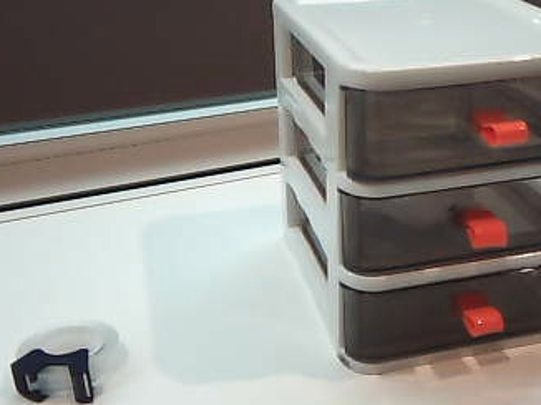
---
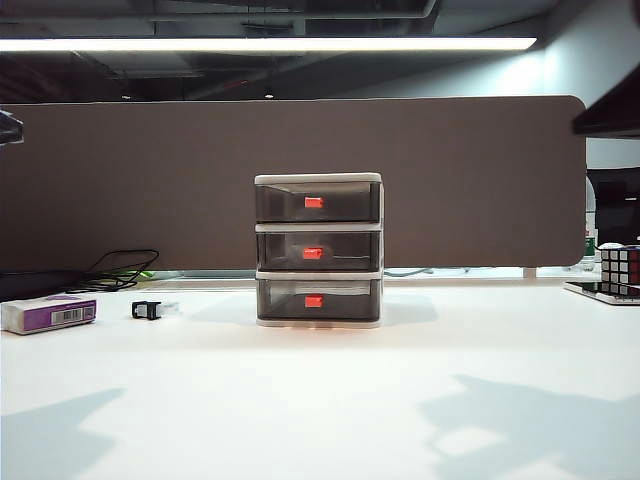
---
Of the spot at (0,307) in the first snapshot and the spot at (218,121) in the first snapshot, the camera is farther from the spot at (218,121) in the first snapshot.
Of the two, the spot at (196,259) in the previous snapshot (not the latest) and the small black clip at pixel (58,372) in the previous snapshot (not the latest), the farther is the spot at (196,259) in the previous snapshot (not the latest).
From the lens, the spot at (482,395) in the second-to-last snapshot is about 35.6 cm away.
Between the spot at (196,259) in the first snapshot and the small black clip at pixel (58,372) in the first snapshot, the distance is 13.7 cm.
